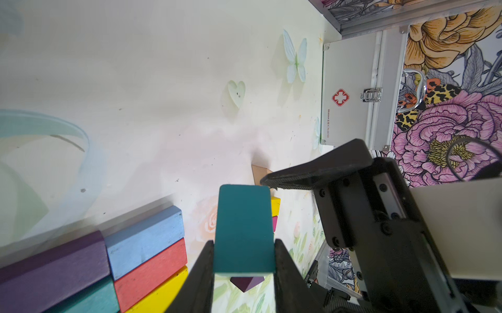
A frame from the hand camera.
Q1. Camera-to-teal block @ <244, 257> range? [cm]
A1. Looks like 9.0 centimeters.

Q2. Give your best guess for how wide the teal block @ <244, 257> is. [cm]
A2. About 3.2 centimeters across.

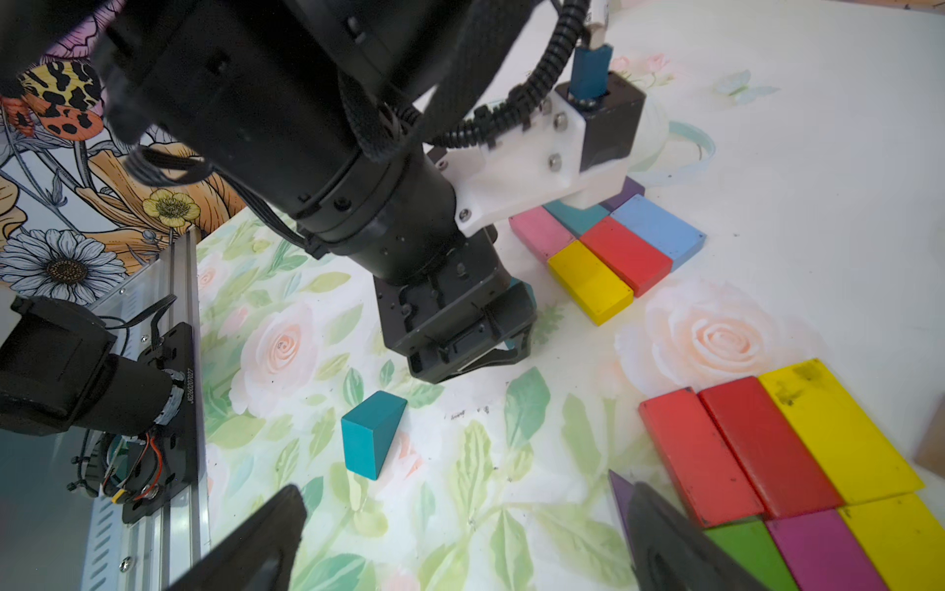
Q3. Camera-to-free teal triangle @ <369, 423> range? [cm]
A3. Looks like 23.2 centimeters.

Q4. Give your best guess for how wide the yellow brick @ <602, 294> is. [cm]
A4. About 3.2 centimeters across.

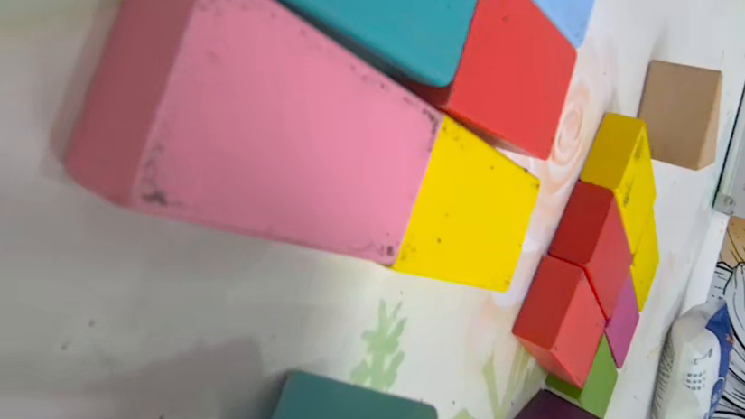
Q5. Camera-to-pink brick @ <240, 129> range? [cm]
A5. Looks like 7.7 centimeters.

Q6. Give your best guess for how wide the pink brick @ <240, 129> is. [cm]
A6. About 2.7 centimeters across.

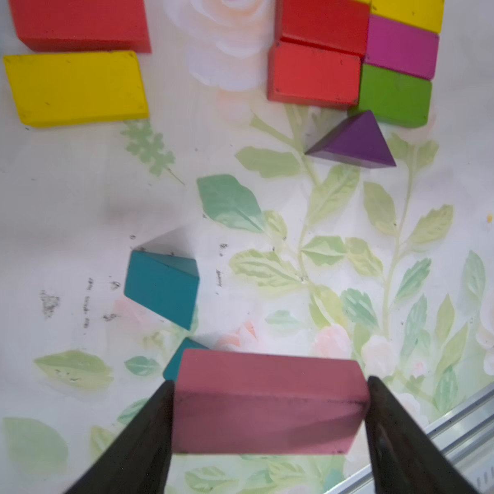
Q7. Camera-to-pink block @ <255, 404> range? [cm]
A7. Looks like 8.0 centimeters.

